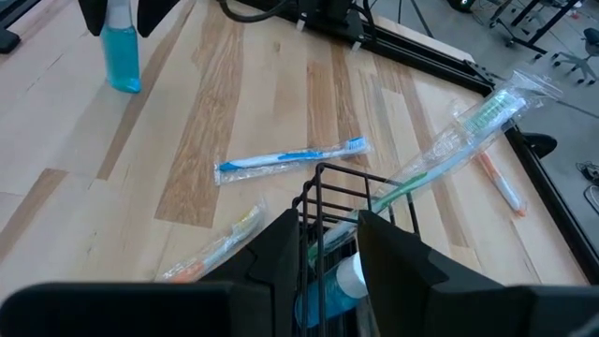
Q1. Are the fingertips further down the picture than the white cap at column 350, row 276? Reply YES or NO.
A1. NO.

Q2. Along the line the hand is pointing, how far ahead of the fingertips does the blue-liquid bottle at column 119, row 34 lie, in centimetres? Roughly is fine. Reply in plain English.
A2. The remaining forward travel before the fingers are even with the blue-liquid bottle at column 119, row 34 is 19 centimetres.

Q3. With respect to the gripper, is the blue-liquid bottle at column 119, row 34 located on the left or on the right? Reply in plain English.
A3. To reach the blue-liquid bottle at column 119, row 34, the hand has to go left.

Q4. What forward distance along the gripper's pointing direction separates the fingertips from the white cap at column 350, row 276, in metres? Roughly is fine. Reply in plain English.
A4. Moving straight along its axis, the tool tip reaches the level of the white cap at column 350, row 276 after 0.04 metres.

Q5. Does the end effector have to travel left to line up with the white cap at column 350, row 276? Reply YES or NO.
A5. NO.

